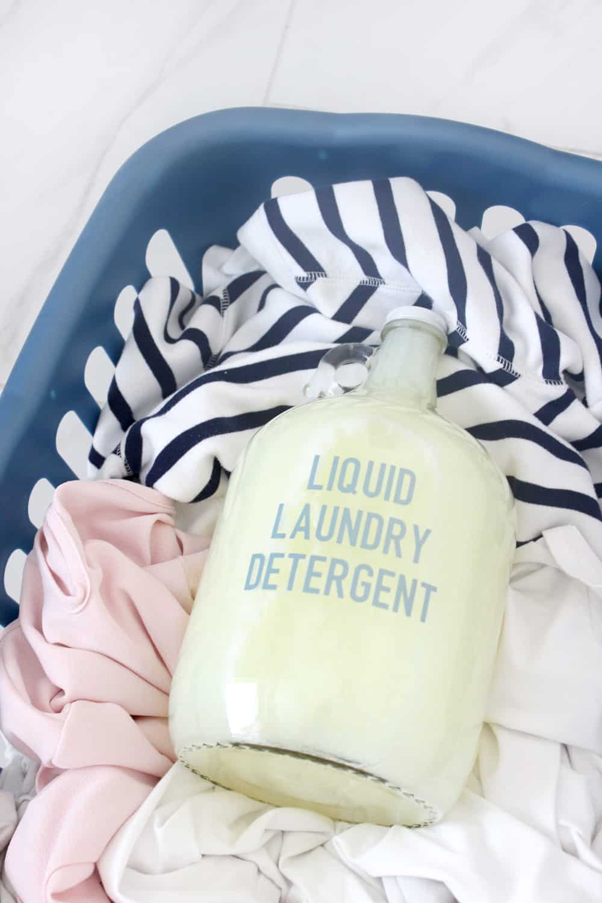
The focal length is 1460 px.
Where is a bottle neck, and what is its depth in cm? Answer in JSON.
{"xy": [407, 364], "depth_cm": 89.9}
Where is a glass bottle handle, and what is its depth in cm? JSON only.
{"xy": [339, 371], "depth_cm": 94.5}
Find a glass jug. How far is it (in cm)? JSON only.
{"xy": [350, 603], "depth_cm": 82.3}
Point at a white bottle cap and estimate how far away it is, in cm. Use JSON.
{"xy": [417, 315], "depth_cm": 91.1}
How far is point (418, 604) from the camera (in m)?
0.829
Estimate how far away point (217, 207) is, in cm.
109.6
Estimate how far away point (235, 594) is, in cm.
85.0
